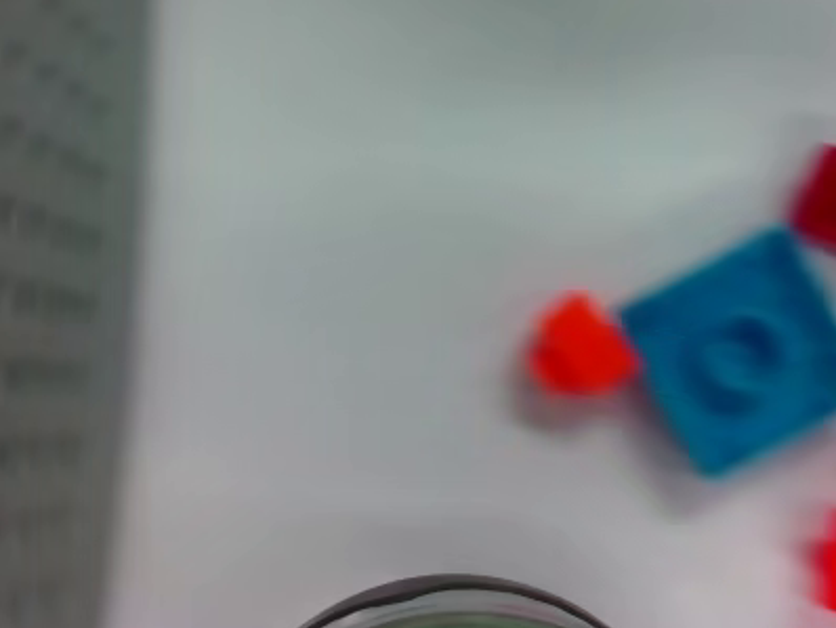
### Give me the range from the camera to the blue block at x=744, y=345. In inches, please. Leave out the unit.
8.2

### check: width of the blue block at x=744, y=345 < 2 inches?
Yes

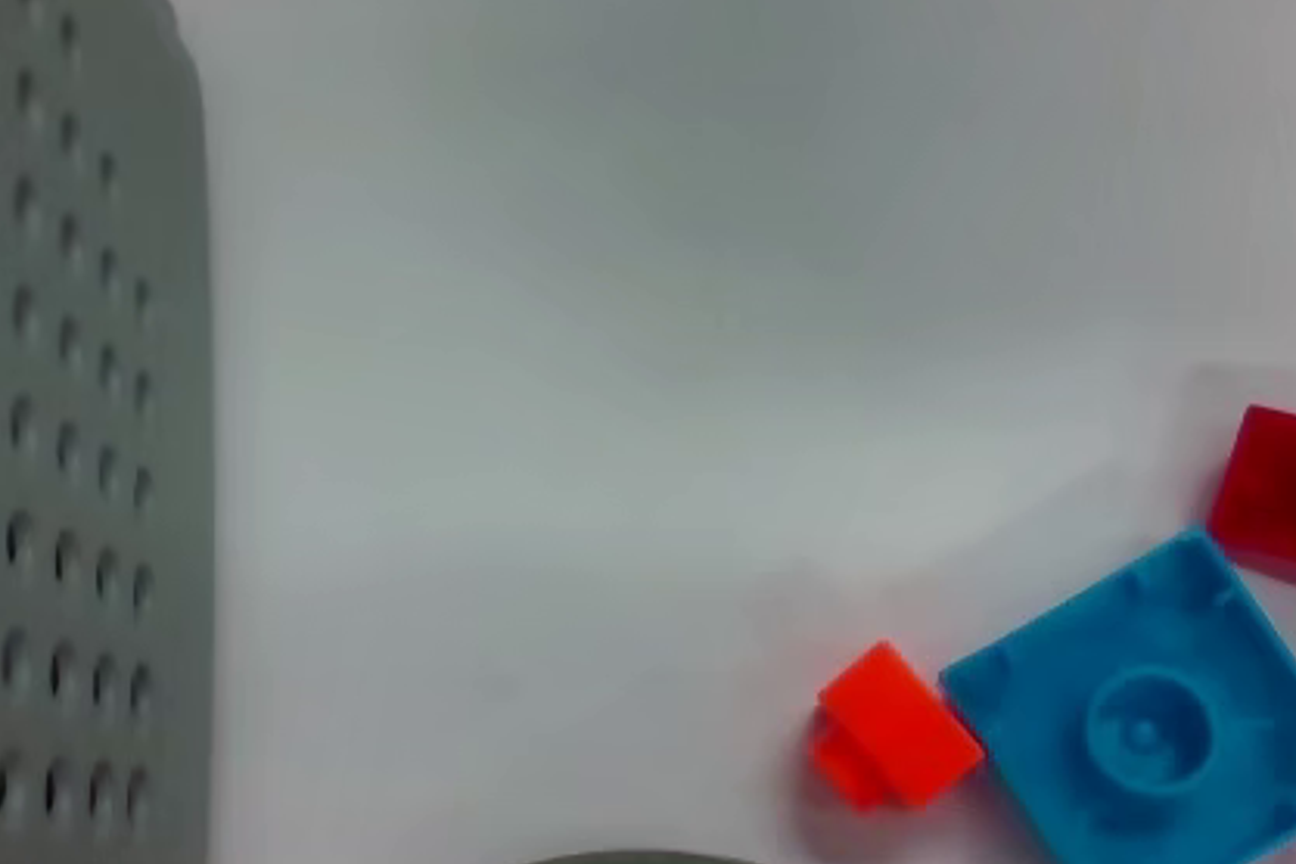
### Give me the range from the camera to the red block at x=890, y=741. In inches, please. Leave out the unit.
7.9

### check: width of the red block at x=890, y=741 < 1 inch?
Yes

